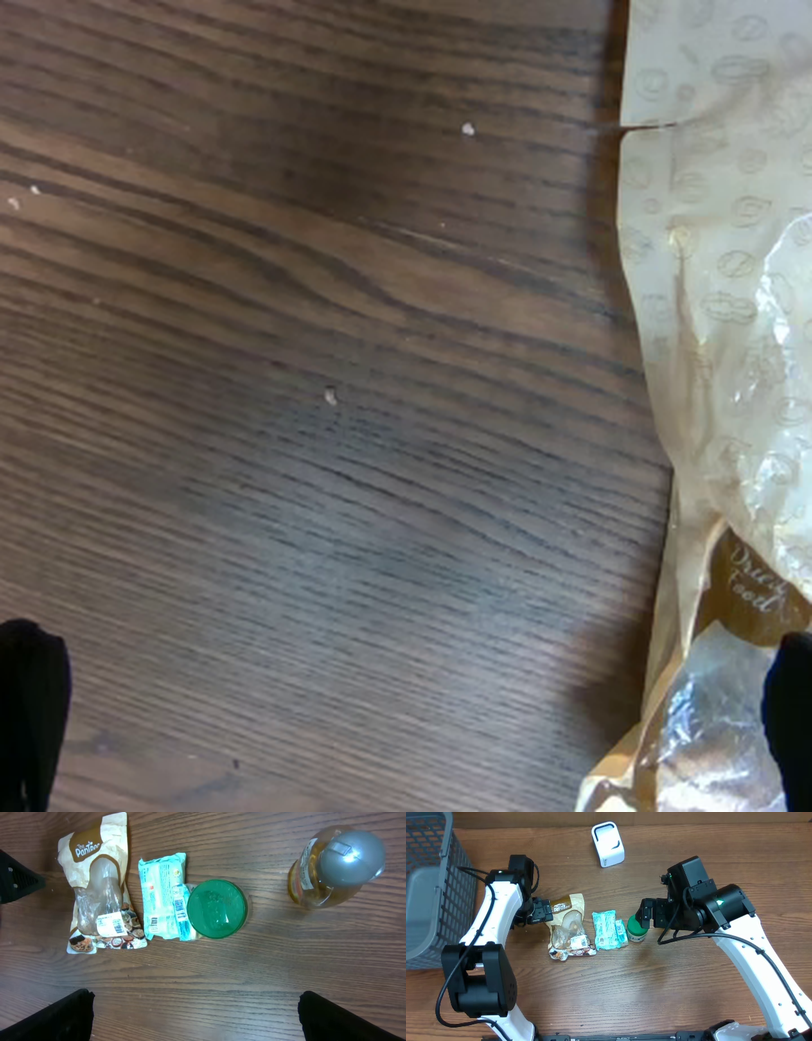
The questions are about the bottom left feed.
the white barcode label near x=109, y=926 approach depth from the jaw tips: 227 mm
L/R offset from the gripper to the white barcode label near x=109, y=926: left: 149 mm
